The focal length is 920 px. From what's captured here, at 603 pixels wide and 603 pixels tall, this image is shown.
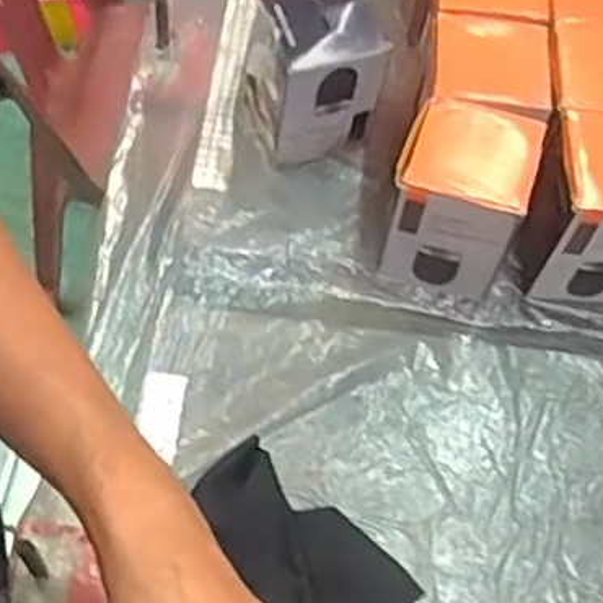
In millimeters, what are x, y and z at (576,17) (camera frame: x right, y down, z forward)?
(221, -229, 771)

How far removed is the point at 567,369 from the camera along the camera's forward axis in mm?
750

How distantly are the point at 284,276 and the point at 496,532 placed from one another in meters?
0.26

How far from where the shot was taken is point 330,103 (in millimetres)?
764

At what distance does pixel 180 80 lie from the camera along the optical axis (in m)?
0.89

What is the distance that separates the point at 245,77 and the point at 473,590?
0.49 meters

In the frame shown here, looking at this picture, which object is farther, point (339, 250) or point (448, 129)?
point (339, 250)

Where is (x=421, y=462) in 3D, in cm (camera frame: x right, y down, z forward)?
(9.0, 12.1, 69.8)

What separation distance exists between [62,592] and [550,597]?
1.122 feet

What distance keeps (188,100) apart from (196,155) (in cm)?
8.2

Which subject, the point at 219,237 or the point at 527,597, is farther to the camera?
the point at 219,237

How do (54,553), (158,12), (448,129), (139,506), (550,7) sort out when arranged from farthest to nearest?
(158,12)
(550,7)
(448,129)
(54,553)
(139,506)

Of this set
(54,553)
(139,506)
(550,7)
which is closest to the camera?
(139,506)

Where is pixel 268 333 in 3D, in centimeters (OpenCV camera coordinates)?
(-2.7, 2.6, 74.4)

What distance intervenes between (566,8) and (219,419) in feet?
1.42

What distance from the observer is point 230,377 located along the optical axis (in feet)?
2.36

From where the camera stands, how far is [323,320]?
0.76m

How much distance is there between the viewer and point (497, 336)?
0.76 metres

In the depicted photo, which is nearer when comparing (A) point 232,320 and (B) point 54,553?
(B) point 54,553

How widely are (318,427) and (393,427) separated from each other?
58 mm

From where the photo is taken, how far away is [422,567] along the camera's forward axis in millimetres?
654

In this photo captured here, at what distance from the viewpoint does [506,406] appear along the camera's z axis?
727 millimetres

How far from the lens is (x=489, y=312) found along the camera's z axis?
777mm
